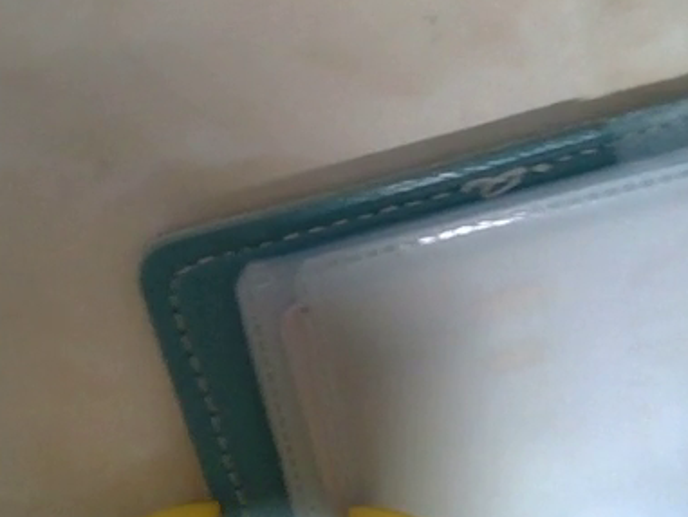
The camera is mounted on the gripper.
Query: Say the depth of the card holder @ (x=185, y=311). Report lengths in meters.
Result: 0.084 m
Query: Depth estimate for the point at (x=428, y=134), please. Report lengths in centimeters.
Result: 8.5 cm
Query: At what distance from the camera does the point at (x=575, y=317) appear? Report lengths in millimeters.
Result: 89 mm
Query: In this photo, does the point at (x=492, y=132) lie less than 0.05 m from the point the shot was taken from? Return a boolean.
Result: false
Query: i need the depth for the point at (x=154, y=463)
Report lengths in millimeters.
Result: 92 mm
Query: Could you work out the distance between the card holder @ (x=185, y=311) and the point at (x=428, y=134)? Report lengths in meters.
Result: 0.036 m
